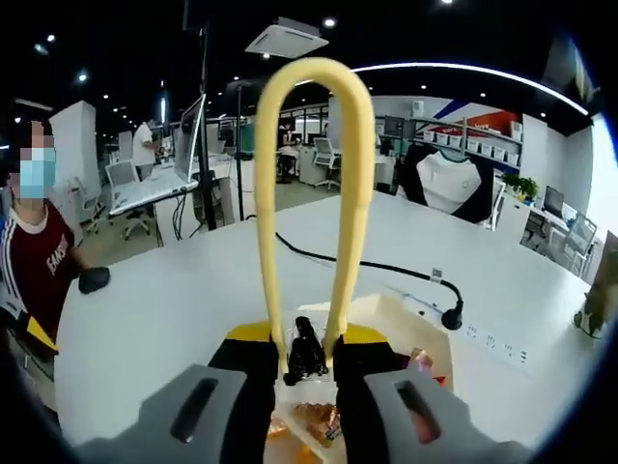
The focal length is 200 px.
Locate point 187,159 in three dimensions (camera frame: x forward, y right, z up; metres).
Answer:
(0.463, -0.325, 0.193)

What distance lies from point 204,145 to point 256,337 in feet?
2.21

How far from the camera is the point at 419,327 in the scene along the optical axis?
0.20 metres

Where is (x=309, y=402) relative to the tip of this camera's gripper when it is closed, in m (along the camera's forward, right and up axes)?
(0.010, -0.009, -0.104)

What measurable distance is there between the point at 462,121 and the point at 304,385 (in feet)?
16.71

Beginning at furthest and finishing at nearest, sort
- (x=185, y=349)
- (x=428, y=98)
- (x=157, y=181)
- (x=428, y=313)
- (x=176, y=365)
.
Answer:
(x=428, y=98) > (x=157, y=181) > (x=428, y=313) > (x=185, y=349) > (x=176, y=365)

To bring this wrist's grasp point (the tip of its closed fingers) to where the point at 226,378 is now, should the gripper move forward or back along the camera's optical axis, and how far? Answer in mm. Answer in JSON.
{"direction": "back", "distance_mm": 79}

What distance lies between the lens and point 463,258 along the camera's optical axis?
384mm

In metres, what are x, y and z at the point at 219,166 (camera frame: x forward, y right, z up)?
(1.724, -0.818, 0.600)

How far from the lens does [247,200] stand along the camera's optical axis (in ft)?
6.13

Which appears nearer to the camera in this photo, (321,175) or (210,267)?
(210,267)

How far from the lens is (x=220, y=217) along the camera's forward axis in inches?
91.77

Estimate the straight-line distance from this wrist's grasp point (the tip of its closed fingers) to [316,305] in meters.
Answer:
0.11

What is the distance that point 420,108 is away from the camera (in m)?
3.47

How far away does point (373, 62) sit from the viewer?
258.1 centimetres

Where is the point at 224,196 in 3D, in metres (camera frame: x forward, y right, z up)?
(2.036, -0.881, 0.363)

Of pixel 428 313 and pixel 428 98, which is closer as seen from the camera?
pixel 428 313

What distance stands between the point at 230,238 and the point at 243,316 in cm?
24.7

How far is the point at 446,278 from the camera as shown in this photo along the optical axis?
12.62 inches

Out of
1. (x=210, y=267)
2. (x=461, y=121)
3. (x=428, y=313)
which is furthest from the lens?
(x=461, y=121)

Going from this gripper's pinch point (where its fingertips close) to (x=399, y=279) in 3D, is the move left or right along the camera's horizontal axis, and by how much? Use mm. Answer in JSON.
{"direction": "right", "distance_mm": 154}

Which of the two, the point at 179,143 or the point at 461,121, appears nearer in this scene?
the point at 179,143

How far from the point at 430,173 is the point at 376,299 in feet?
2.55

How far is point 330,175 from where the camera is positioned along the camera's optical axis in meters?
3.80

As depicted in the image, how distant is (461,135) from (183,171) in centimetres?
482.8

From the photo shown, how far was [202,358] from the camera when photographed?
0.18m

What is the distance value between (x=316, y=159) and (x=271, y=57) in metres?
2.20
